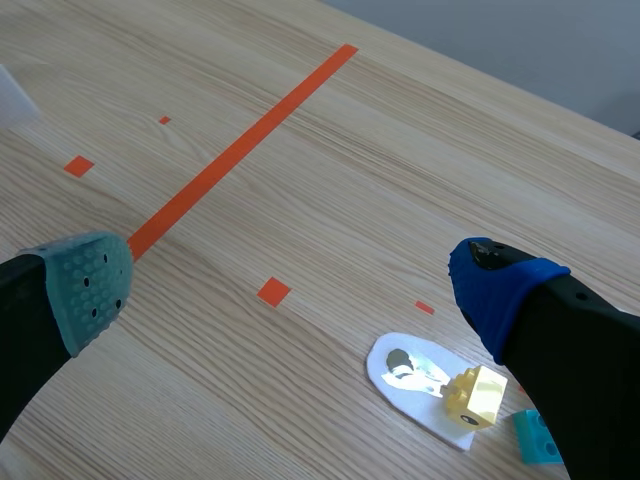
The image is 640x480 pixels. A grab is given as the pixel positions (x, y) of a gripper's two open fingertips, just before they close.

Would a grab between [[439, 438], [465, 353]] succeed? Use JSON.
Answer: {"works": true}

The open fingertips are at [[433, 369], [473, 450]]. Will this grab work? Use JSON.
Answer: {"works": true}

